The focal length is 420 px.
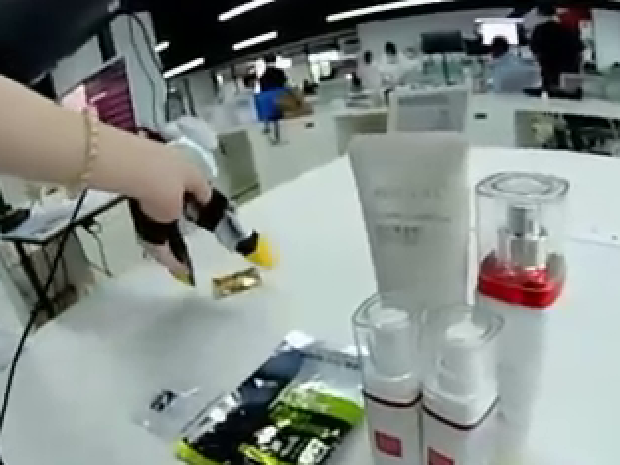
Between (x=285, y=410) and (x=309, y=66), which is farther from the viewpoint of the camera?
(x=309, y=66)

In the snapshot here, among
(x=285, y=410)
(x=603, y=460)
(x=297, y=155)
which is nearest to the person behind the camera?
(x=603, y=460)

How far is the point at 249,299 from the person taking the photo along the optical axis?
0.477 meters

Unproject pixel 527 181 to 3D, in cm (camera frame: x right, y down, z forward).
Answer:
(9.3, -2.6, 16.4)

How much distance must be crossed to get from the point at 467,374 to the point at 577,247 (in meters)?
0.410

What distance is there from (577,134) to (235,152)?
9.509 ft

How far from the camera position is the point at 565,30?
3363mm

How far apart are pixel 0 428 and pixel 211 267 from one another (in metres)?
0.365

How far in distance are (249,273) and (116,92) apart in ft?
1.592

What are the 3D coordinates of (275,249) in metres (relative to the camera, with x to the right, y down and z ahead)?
(-0.050, 0.024, 0.609)

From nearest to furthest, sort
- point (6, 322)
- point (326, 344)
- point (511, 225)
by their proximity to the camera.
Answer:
1. point (511, 225)
2. point (326, 344)
3. point (6, 322)

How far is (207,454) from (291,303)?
213mm

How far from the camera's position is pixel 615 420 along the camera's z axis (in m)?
0.206

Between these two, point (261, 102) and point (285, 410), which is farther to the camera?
point (261, 102)

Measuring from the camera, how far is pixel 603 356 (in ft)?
0.873

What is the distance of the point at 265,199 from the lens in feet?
2.985

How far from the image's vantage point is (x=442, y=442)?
158 mm

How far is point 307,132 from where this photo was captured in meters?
2.918

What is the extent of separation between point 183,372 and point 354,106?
278.5cm

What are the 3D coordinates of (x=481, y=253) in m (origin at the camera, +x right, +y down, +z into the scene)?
(0.076, 0.007, 0.175)

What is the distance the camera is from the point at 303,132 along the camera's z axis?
9.658ft

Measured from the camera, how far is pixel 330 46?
5.331 metres

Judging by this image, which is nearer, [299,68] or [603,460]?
[603,460]
